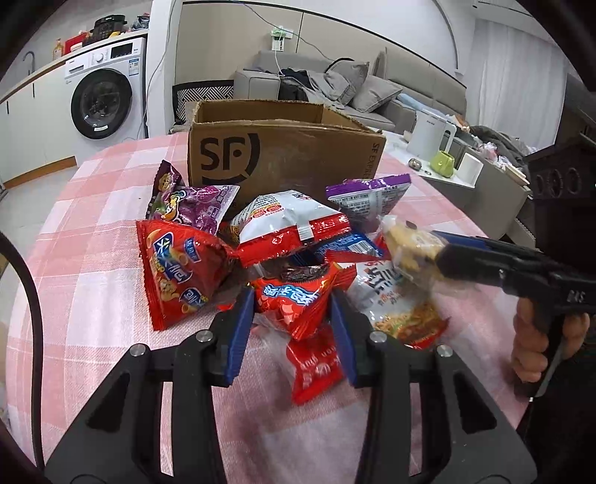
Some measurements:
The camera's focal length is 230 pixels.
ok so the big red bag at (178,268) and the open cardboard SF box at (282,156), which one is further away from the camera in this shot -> The open cardboard SF box.
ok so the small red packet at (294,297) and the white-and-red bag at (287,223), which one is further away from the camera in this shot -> The white-and-red bag.
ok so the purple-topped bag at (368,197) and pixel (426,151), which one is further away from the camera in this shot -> Pixel (426,151).
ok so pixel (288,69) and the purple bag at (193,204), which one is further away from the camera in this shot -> Pixel (288,69).
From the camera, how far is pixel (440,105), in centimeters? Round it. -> ~284 centimeters.
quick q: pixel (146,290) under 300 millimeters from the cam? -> Yes.
